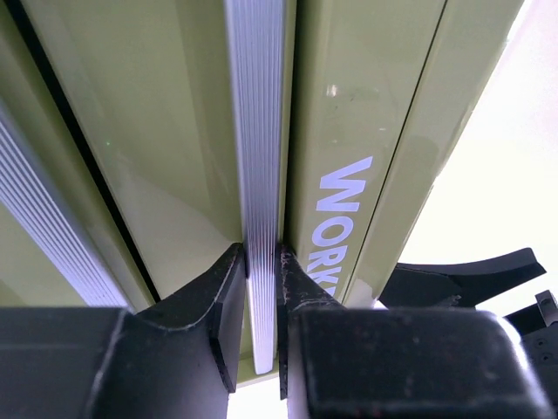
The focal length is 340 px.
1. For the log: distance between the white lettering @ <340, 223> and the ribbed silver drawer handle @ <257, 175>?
About 3.7 centimeters.
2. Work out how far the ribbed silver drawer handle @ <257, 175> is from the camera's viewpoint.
About 10.7 centimeters.
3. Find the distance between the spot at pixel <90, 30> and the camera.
About 7.4 centimeters.
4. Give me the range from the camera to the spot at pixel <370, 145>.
About 10.1 centimeters.
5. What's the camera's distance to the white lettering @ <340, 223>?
About 12.4 centimeters.
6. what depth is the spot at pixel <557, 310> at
About 19.6 centimeters.
